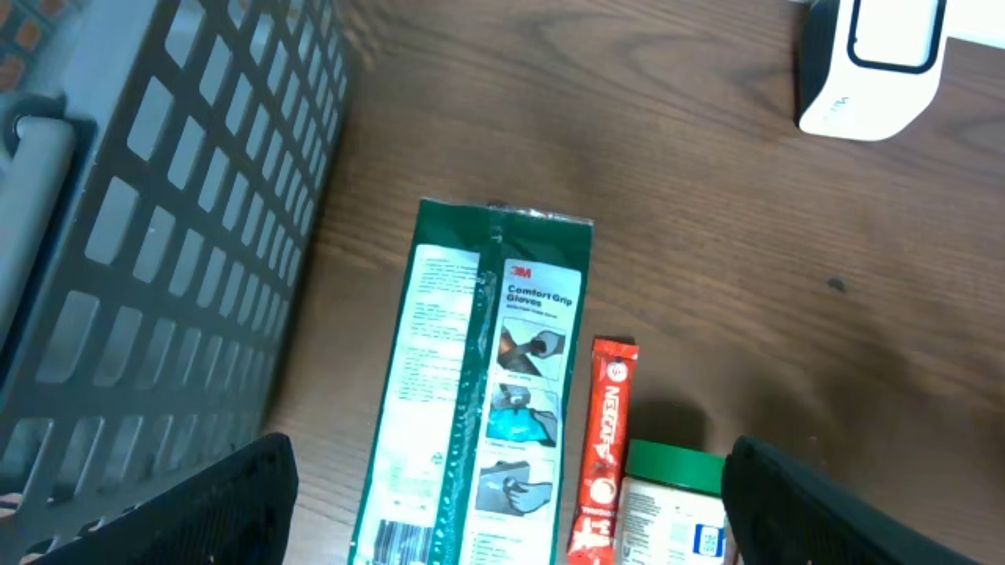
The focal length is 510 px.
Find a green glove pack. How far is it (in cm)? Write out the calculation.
Position in the image: (459, 504)
Edge pixels: (387, 381), (566, 401)
Size in the image = √((566 - 387)² + (401 - 381)²) = 180 px
Real size ≈ 13.0 cm
Depth = focal length · real size / size in the image = 510 · 13.0 / 180 = 36.8 cm
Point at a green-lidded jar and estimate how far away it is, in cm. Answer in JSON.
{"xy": [671, 512], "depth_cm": 30.0}
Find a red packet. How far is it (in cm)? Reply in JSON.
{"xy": [616, 355], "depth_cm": 38.0}
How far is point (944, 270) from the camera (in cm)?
42.2
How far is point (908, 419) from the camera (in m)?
0.39
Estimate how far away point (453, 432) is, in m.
0.35
